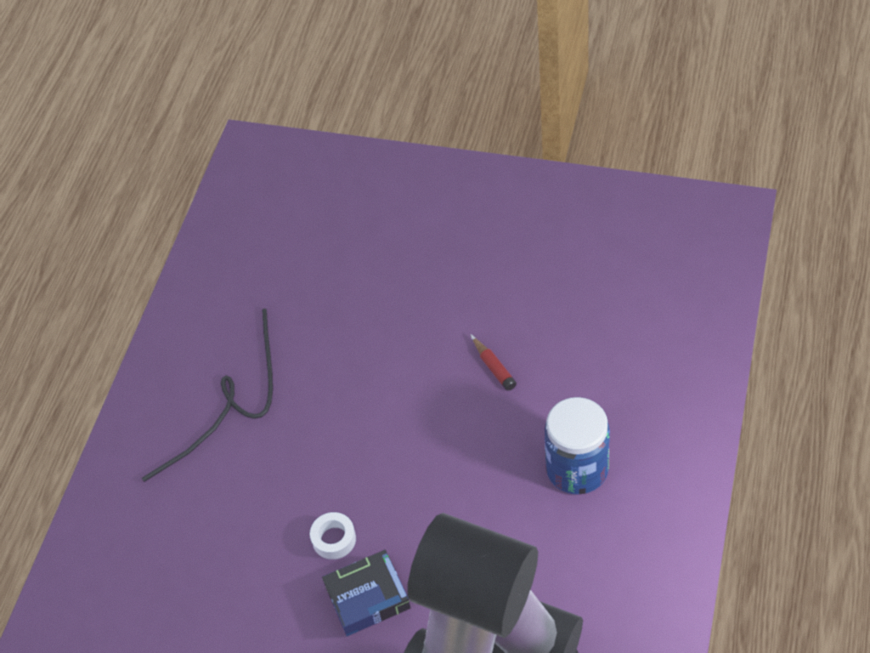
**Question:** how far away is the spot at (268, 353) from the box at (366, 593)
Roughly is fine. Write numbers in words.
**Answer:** thirty-eight centimetres

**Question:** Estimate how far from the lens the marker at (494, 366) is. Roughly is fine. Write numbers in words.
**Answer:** one hundred eighty-two centimetres

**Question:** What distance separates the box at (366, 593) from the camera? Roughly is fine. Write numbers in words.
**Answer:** one hundred sixty-five centimetres

